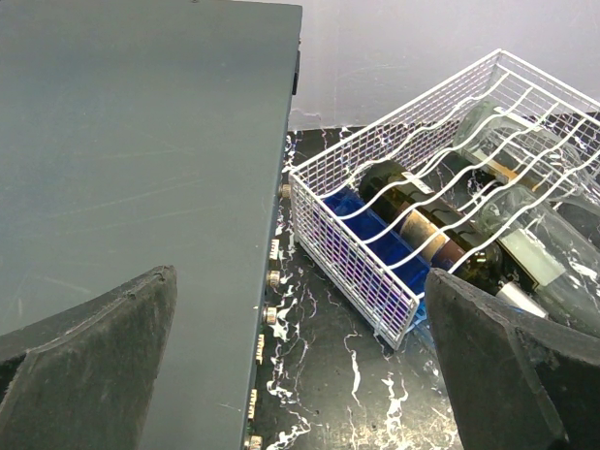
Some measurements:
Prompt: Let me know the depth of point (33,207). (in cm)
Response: Around 24.8 centimeters

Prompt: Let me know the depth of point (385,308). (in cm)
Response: Around 45.1 centimeters

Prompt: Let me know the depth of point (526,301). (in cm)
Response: Around 46.9 centimeters

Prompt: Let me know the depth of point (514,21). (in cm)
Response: Around 58.8 centimeters

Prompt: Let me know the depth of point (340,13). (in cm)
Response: Around 56.8 centimeters

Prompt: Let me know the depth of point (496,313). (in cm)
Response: Around 9.9 centimeters

